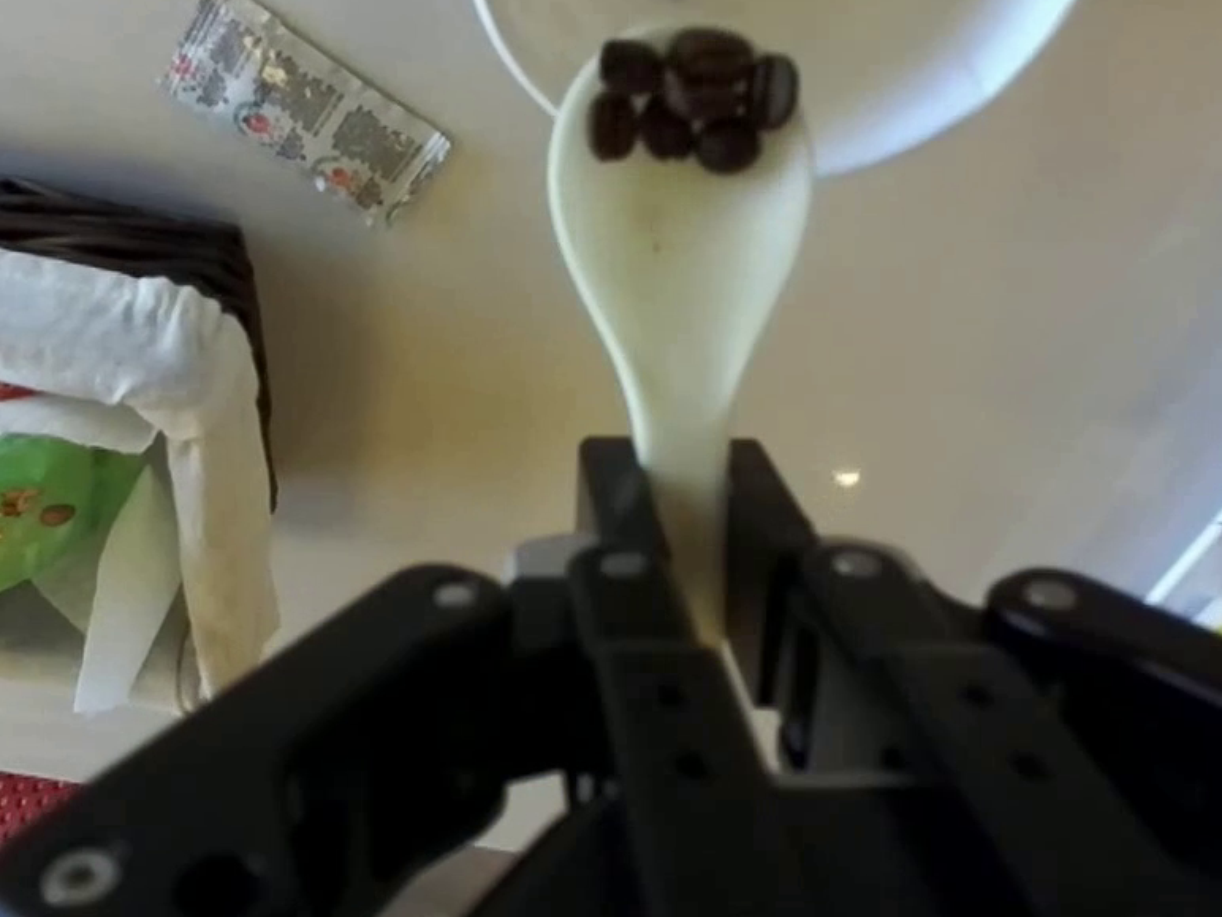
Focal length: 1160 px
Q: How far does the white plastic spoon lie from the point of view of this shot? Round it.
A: approx. 0.16 meters
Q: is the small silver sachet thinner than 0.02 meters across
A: no
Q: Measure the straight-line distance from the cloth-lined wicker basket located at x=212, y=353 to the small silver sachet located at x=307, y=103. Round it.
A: approx. 0.08 meters
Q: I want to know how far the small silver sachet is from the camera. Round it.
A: approx. 0.31 meters
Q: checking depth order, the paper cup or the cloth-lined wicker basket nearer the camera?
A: the paper cup
